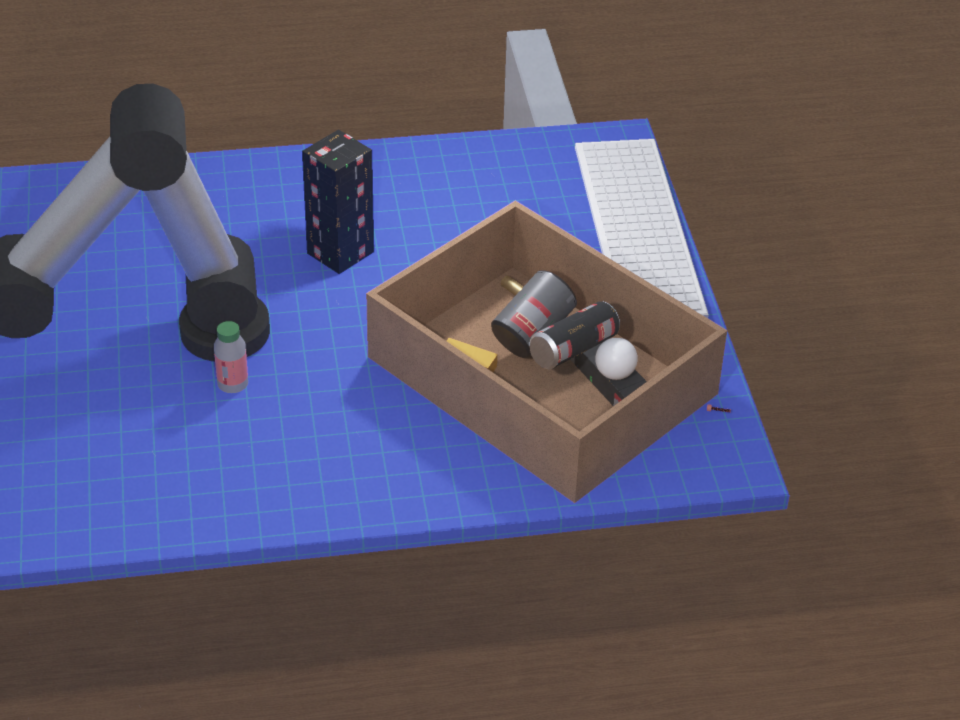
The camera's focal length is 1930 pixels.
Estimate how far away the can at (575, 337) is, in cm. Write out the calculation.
Physical size ≈ 5.0 cm
Endpoints: (566, 318), (583, 351)
Size in the image = √((583 - 566)² + (351 - 318)²) = 37 px
Distance = focal length × physical size / size in the image = 1930 × 5.0 / 37 = 260.8 cm
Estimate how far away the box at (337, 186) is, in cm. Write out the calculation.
Physical size ≈ 21.4 cm
Endpoints: (336, 131), (339, 273)
Size in the image = √((339 - 336)² + (273 - 131)²) = 142 px
Distance = focal length × physical size / size in the image = 1930 × 21.4 / 142 = 290.9 cm
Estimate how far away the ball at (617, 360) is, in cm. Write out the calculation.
Physical size ≈ 5.6 cm
Endpoints: (617, 338), (617, 379)
Size in the image = 379 - 338 = 41 px
Distance = focal length × physical size / size in the image = 1930 × 5.6 / 41 = 263.6 cm
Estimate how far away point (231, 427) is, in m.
2.651
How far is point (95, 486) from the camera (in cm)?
256.4
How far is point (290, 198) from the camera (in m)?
3.027
